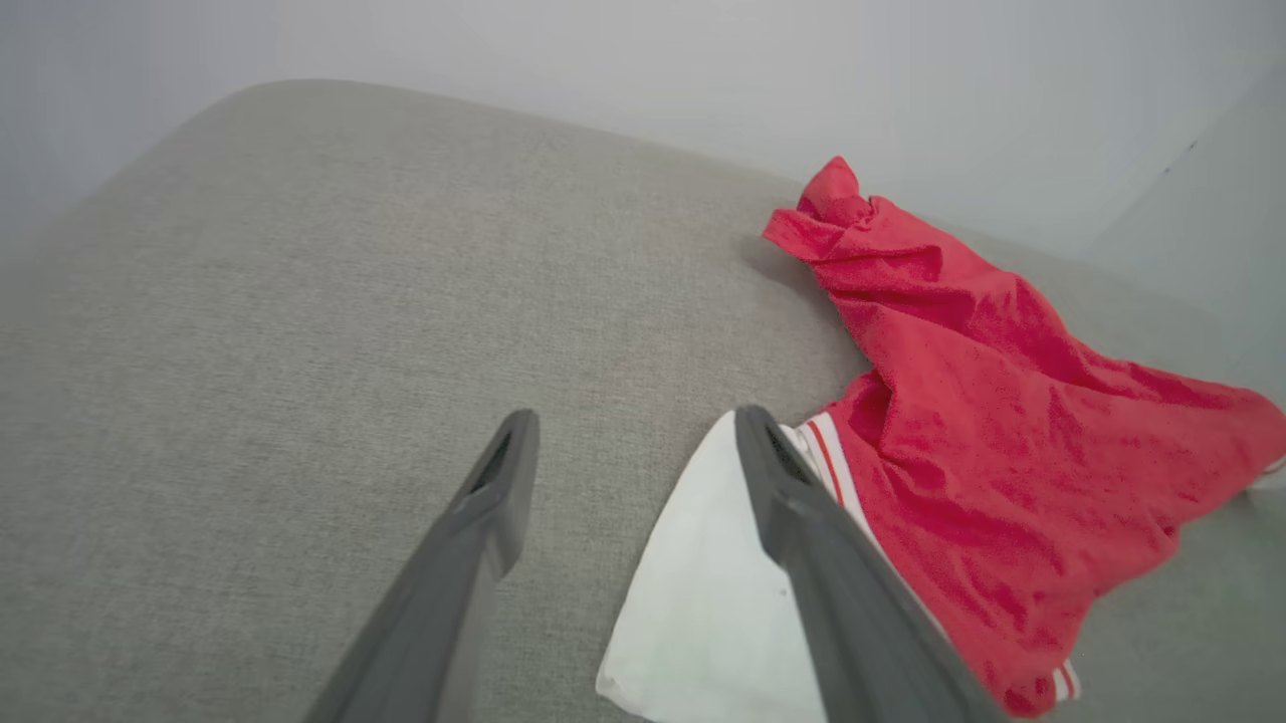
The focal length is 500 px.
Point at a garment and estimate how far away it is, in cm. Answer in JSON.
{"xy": [1033, 455], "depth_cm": 24.2}
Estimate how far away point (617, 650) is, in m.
0.18
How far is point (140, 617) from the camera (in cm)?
15.3
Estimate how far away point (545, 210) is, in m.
0.32
